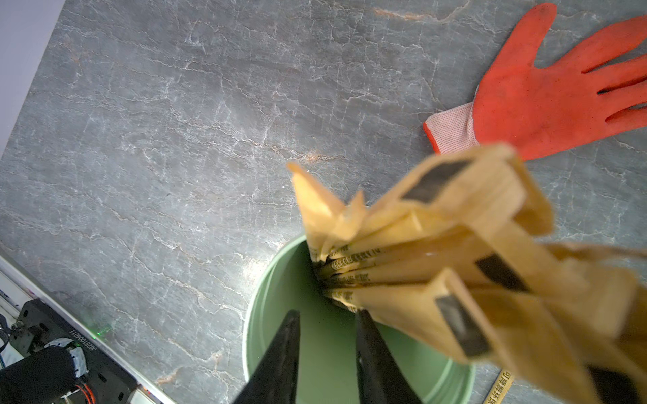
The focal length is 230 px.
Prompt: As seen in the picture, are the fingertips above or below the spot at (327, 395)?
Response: above

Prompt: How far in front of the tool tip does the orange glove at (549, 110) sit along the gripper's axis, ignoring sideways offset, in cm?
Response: 16.7 cm

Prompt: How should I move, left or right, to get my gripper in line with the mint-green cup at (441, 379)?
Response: right

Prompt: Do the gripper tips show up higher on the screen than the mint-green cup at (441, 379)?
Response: yes

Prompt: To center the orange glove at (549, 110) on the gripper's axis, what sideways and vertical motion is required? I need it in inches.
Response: 8.4 in right; 2.4 in up

